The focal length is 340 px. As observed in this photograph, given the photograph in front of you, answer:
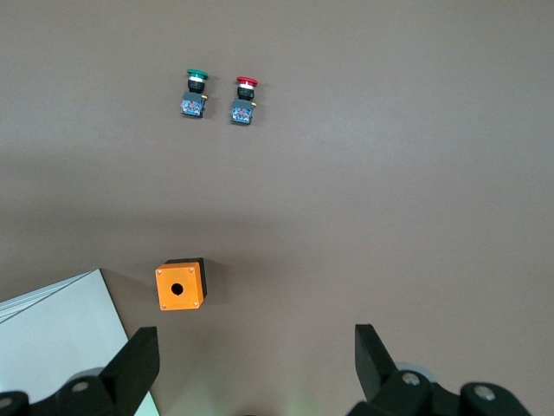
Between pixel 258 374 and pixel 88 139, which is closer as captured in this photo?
pixel 88 139

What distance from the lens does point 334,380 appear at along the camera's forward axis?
0.681 m

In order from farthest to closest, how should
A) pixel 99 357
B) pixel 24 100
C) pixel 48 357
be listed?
1. pixel 24 100
2. pixel 99 357
3. pixel 48 357

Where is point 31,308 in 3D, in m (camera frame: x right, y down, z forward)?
(-0.349, 0.139, 0.467)

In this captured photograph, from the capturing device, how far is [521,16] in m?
0.575

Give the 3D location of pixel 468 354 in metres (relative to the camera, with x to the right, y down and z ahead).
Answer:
(0.378, 0.288, 0.662)

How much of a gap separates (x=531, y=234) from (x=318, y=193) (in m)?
0.407

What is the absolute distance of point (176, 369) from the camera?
2.261ft

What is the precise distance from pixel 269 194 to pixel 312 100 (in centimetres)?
18.9

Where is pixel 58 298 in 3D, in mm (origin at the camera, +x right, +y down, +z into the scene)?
(-349, 141, 525)

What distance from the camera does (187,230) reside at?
0.649 m

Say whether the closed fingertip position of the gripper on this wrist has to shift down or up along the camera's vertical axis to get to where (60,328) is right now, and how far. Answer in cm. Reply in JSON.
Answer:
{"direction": "down", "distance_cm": 12.2}

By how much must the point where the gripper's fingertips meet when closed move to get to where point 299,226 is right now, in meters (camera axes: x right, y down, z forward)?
(0.051, -0.027, 0.477)

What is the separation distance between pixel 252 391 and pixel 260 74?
629 mm

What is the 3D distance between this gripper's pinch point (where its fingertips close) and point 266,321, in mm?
531

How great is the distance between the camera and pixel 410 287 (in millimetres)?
648

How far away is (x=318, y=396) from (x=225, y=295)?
28.7cm

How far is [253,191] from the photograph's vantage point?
0.635 metres

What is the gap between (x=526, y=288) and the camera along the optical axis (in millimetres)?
639

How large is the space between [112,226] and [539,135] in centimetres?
81.6

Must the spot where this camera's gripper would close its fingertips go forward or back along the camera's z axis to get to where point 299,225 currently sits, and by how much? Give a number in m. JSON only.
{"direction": "forward", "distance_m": 0.477}

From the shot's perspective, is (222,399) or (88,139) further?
(222,399)

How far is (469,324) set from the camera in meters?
0.653

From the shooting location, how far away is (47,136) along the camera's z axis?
63.3 centimetres

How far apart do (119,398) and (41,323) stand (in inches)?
18.45

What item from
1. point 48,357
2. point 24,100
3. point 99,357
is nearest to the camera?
point 48,357
